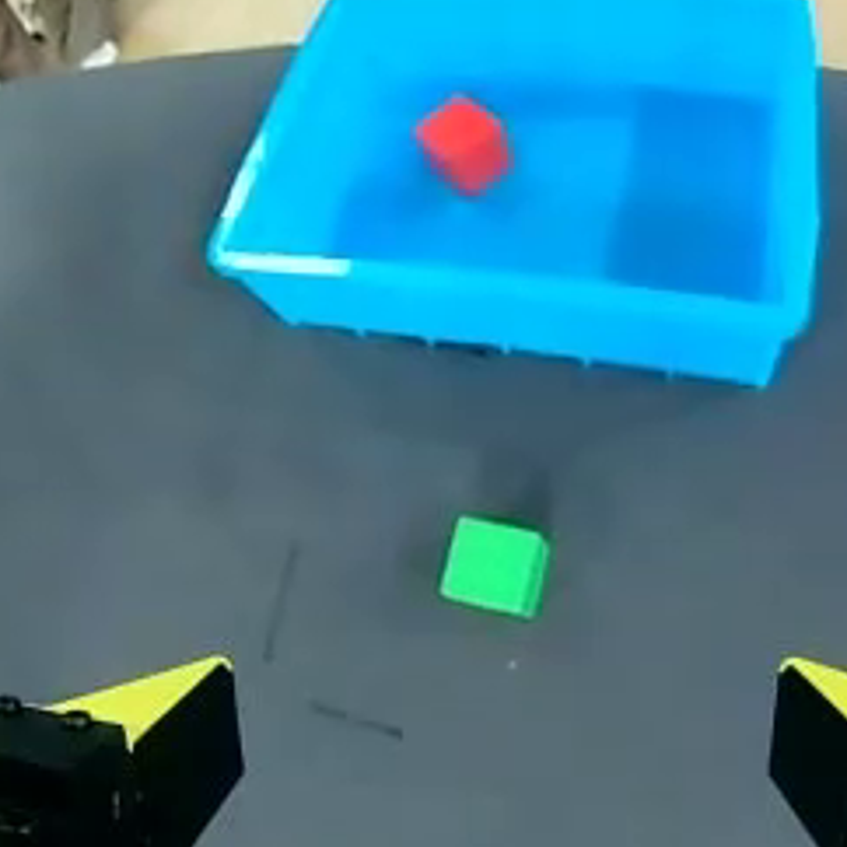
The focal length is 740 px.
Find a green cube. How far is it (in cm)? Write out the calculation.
Position in the image: (495, 565)
Edge pixels: (447, 554), (546, 577)
Apparent size = sqrt((546 - 447)**2 + (577 - 554)**2) = 102 px
Physical size ~ 3.6 cm
Depth = focal length * physical size / apparent size = 740 * 3.6 / 102 = 26.1 cm
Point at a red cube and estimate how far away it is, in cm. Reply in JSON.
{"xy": [463, 141], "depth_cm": 31.4}
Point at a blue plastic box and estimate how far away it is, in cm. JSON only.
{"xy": [502, 323], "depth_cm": 28.1}
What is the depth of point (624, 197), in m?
0.325
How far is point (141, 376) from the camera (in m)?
0.349
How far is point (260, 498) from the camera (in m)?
0.315
